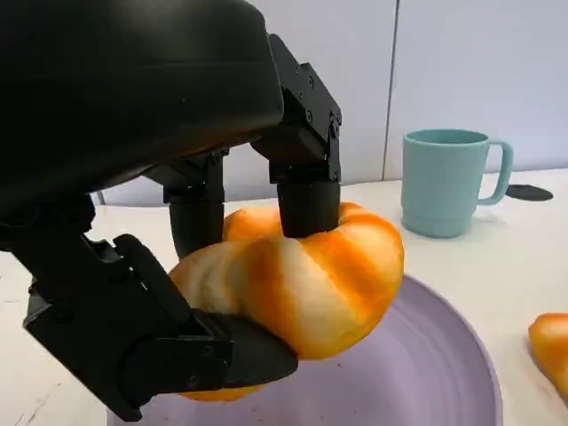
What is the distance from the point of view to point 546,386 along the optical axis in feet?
0.64

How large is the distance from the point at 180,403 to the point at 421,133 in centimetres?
31.0

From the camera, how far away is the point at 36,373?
0.22 m

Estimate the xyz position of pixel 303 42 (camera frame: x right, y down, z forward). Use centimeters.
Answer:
(1.7, -20.2, 40.7)

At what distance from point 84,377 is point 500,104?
1.771 feet

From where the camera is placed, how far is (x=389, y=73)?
17.02 inches

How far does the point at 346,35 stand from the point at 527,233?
11.63 inches

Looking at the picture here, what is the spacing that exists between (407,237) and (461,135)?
0.11 meters

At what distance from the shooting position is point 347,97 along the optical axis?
444 mm

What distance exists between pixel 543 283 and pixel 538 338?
0.321ft

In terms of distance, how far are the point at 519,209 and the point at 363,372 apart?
12.49 inches

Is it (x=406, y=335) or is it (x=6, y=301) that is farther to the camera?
(x=6, y=301)

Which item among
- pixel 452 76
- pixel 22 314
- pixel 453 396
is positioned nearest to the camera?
pixel 453 396

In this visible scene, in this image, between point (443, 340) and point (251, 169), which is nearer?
point (443, 340)

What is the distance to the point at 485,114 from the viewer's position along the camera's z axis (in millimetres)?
470

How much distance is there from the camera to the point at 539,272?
293 millimetres

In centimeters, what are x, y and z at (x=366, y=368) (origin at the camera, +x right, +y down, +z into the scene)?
(4.6, 9.2, 20.7)

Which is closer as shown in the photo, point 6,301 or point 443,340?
point 443,340

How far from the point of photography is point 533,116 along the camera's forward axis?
0.48 metres

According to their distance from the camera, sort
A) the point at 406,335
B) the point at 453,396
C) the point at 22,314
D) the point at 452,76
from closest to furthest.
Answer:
the point at 453,396, the point at 406,335, the point at 22,314, the point at 452,76

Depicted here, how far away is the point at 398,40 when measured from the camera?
0.41m

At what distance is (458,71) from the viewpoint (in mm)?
436

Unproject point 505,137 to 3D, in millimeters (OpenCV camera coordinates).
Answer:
(307, -110, 491)
